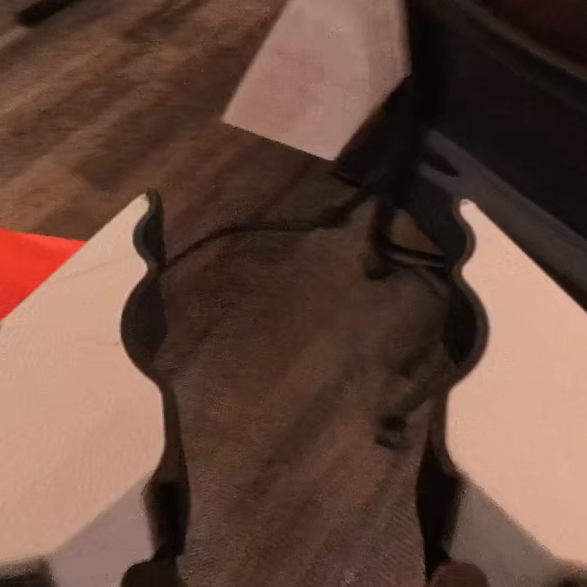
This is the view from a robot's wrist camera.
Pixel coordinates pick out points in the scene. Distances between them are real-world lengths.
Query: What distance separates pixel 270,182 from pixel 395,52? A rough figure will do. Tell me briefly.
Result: Looks like 2 ft.
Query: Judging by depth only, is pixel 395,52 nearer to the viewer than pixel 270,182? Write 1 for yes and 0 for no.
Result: 1
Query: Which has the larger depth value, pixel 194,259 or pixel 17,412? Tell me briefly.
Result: That would be pixel 194,259.
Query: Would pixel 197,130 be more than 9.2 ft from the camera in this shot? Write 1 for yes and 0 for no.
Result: 0
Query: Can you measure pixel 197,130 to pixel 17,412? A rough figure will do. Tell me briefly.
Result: Roughly 6 ft in a straight line.
